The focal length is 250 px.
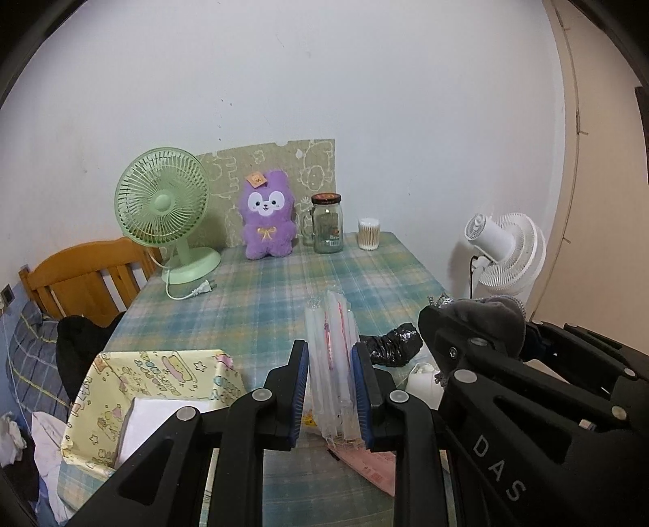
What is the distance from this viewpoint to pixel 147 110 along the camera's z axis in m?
0.414

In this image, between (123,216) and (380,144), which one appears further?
(380,144)

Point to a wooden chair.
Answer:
(81,271)

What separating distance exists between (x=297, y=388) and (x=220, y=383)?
0.499ft

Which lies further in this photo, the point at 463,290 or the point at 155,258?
the point at 463,290

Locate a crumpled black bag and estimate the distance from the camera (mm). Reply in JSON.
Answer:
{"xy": [391, 344], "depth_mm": 320}

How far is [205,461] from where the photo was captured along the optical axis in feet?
0.185

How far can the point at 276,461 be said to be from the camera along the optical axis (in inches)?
8.51

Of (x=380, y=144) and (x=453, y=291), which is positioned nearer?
(x=380, y=144)

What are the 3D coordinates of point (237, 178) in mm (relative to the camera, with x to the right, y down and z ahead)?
(-236, -277, 589)

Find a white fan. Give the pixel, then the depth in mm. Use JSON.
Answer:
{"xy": [507, 251], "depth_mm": 607}

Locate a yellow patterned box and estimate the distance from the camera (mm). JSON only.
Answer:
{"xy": [153, 385], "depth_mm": 244}

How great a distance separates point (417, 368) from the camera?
0.305m

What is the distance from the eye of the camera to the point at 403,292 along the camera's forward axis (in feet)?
1.529

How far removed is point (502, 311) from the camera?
0.084 meters

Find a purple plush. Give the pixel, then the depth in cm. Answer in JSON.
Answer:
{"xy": [267, 221], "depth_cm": 56.8}

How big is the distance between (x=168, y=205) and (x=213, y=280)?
0.202 metres

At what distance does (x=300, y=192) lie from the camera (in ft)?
2.101

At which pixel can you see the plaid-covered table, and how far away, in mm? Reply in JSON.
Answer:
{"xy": [263, 292], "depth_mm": 487}

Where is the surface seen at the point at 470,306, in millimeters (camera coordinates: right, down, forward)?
(63, 10, 97)

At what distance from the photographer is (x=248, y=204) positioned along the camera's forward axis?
1.863 ft

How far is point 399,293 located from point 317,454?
1.077ft

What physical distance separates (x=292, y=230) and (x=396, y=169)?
34.4 cm
